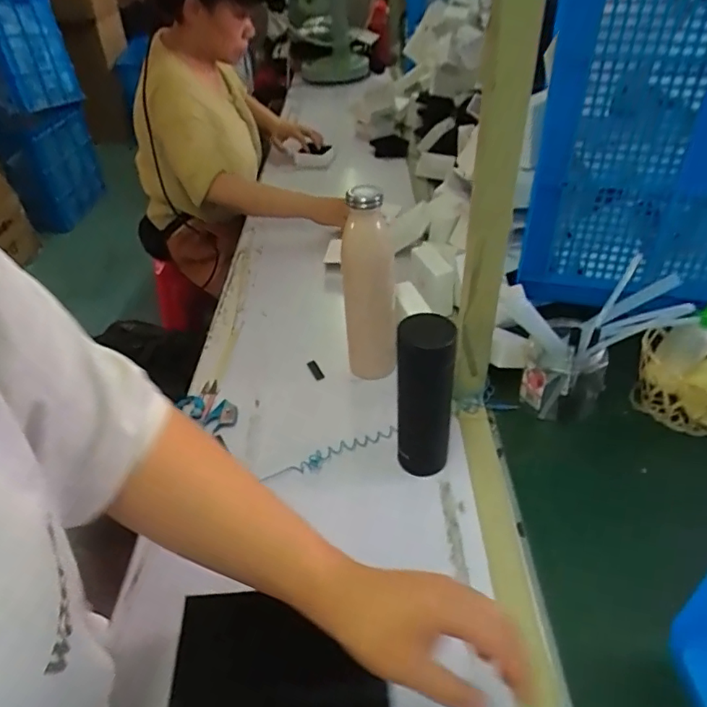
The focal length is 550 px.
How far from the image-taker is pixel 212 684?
420 mm

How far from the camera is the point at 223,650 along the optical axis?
43.8 centimetres

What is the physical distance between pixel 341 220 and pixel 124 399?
0.866m

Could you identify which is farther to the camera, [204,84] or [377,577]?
[204,84]

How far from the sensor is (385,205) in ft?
4.342

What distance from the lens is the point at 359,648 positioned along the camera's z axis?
34.6 cm

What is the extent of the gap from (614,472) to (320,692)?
1.802 ft

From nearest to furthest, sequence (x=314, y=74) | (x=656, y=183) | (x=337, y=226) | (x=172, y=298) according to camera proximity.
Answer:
1. (x=656, y=183)
2. (x=337, y=226)
3. (x=172, y=298)
4. (x=314, y=74)

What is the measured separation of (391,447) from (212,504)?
0.403 m

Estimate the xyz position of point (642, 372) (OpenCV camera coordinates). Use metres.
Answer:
(0.417, 0.028, 0.796)

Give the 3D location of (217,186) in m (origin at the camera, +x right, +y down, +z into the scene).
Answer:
(-0.316, -0.386, 1.280)

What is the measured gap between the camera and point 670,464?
75.9 centimetres

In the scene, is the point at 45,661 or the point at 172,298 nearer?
the point at 45,661

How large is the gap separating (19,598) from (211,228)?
1.242m

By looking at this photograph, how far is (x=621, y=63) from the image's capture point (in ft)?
2.549

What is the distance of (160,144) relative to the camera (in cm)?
127.9

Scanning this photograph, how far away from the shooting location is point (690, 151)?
79.5cm

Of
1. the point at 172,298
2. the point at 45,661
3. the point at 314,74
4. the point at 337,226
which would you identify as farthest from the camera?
the point at 314,74

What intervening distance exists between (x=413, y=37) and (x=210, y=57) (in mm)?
832

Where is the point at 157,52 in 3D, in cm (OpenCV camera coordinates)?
(-44.4, -68.0, 124.8)

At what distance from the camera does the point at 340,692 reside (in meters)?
0.422

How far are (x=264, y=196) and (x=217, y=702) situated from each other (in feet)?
3.462

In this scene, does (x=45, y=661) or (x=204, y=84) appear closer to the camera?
(x=45, y=661)
